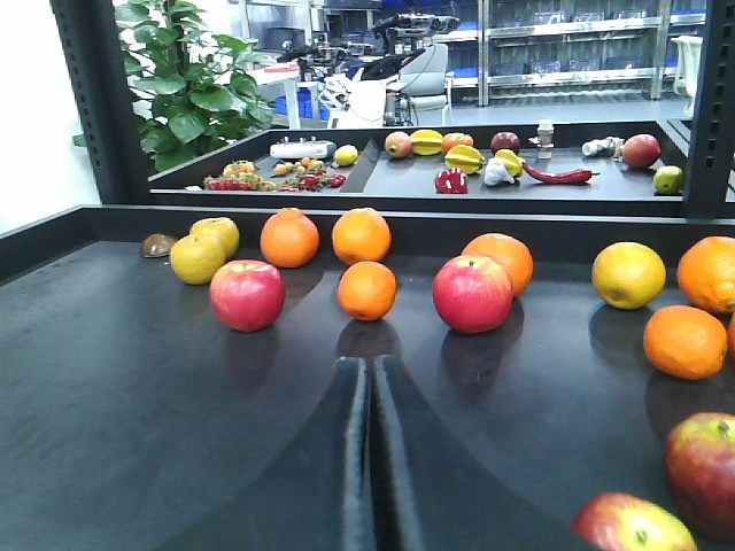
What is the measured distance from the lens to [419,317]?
0.663 m

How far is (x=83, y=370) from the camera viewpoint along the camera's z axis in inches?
26.32

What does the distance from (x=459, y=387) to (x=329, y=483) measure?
0.498 meters

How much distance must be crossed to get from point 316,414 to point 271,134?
5.887ft

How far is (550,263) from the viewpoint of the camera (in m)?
0.881

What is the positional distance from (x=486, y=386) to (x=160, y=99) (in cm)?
233.3

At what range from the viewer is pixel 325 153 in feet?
5.309

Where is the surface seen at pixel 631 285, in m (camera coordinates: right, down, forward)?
(0.317, 0.031, 0.685)

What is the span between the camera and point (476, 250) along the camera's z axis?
752 mm

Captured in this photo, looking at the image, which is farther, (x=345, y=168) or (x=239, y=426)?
(x=345, y=168)

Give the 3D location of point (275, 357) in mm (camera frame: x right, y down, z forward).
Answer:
(-107, 115, 668)

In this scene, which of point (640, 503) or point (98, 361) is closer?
point (640, 503)

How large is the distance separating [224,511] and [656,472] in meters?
0.453

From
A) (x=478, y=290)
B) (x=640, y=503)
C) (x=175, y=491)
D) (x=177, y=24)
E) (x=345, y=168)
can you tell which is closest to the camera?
(x=640, y=503)

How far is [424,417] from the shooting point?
3.65 inches

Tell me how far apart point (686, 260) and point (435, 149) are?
0.979m

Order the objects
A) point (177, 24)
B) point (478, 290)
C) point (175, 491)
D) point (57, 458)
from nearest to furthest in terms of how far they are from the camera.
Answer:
point (175, 491) < point (57, 458) < point (478, 290) < point (177, 24)

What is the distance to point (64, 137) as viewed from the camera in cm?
254.3

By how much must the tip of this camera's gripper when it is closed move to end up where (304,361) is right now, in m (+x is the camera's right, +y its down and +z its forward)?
(-0.071, 0.087, 0.536)

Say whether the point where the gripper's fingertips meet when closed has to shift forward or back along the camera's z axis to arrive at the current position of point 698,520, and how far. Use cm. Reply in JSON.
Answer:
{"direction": "forward", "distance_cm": 23.8}

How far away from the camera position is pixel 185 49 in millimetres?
2552

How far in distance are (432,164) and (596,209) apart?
2.142 feet

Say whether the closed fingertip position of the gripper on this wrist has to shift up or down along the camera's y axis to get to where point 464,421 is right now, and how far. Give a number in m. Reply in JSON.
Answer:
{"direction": "down", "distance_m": 0.114}

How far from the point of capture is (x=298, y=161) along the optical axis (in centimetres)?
163.9

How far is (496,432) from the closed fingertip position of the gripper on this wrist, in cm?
40.4

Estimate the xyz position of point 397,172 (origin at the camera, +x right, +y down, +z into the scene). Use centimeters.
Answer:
(8.2, -22.6, 147.5)
